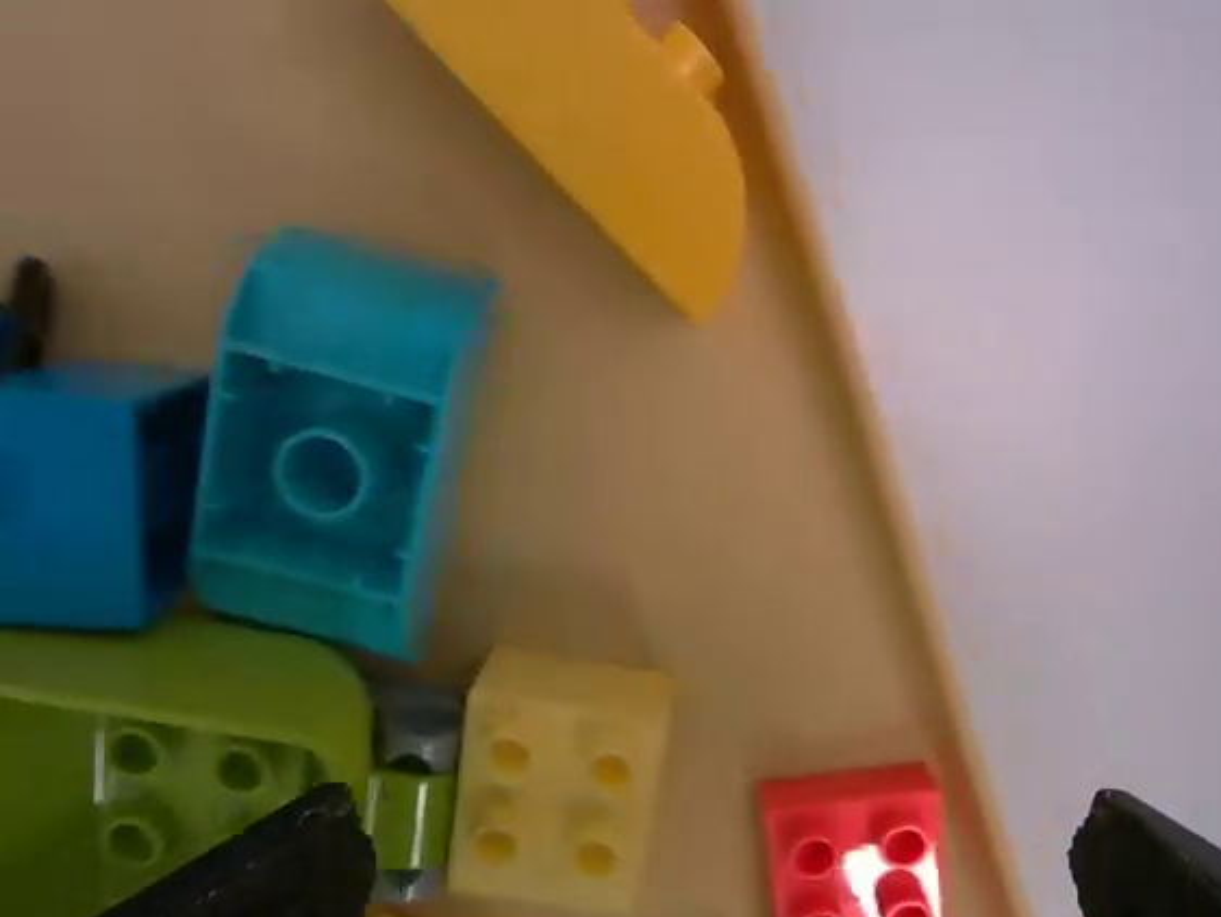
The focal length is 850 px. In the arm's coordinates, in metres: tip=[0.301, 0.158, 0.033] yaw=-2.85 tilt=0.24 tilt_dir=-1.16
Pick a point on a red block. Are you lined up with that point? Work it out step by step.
Red block: at (863, 896)
Where the gripper would land: (727, 647)
Gap right in the image ≈ 0.025 m
Gap up in the image ≈ -0.047 m
Image right, in the arm's axes = (cos(yaw), sin(yaw)) = (cos(-2.85), sin(-2.85)) = (-0.958, -0.287)
Image up, in the arm's axes = (-sin(yaw), cos(yaw)) = (0.287, -0.958)
Move = gap right × image right + gap up × image up = 0.025 × (-0.958, -0.287) + (-0.047) × (0.287, -0.958) = (-0.037, 0.038) m
New position = tip + move = (0.301, 0.158) + (-0.037, 0.038) = (0.264, 0.196) m
Length of the move = √((-0.037)² + 0.038²) = 0.053 m
Lined up (within 0.02 m)? 0.053 ≥ 0.02, so no
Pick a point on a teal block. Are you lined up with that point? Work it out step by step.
Teal block: at (337, 435)
Where the gripper would land: (727, 647)
Gap right in the image ≈ -0.054 m
Gap up in the image ≈ 0.041 m
Image right, in the arm's axes = (cos(yaw), sin(yaw)) = (cos(-2.85), sin(-2.85)) = (-0.958, -0.287)
Image up, in the arm's axes = (-sin(yaw), cos(yaw)) = (0.287, -0.958)
Move = gap right × image right + gap up × image up = -0.054 × (-0.958, -0.287) + 0.041 × (0.287, -0.958) = (0.063, -0.024) m
New position = tip + move = (0.301, 0.158) + (0.063, -0.024) = (0.364, 0.134) m
Length of the move = √(0.063² + (-0.024)²) = 0.067 m
Lined up (within 0.02 m)? 0.067 ≥ 0.02, so no
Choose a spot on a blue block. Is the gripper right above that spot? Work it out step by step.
Blue block: at (77, 496)
Where the gripper would land: (727, 647)
Gap right in the image ≈ -0.085 m
Gap up in the image ≈ 0.035 m
Image right, in the arm's axes = (cos(yaw), sin(yaw)) = (cos(-2.85), sin(-2.85)) = (-0.958, -0.287)
Image up, in the arm's axes = (-sin(yaw), cos(yaw)) = (0.287, -0.958)
Move = gap right × image right + gap up × image up = -0.085 × (-0.958, -0.287) + 0.035 × (0.287, -0.958) = (0.091, -0.009) m
New position = tip + move = (0.301, 0.158) + (0.091, -0.009) = (0.392, 0.149) m
Length of the move = √(0.091² + (-0.009)²) = 0.091 m
Lined up (within 0.02 m)? 0.091 ≥ 0.02, so no
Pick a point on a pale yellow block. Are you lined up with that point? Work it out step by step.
Pale yellow block: at (561, 779)
Where the gripper would land: (727, 647)
Gap right in the image ≈ -0.026 m
Gap up in the image ≈ -0.015 m
Image right, in the arm's axes = (cos(yaw), sin(yaw)) = (cos(-2.85), sin(-2.85)) = (-0.958, -0.287)
Image up, in the arm's axes = (-sin(yaw), cos(yaw)) = (0.287, -0.958)
Move = gap right × image right + gap up × image up = -0.026 × (-0.958, -0.287) + (-0.015) × (0.287, -0.958) = (0.021, 0.022) m
New position = tip + move = (0.301, 0.158) + (0.021, 0.022) = (0.322, 0.180) m
Length of the move = √(0.021² + 0.022²) = 0.030 m
Lined up (within 0.02 m)? 0.030 ≥ 0.02, so no
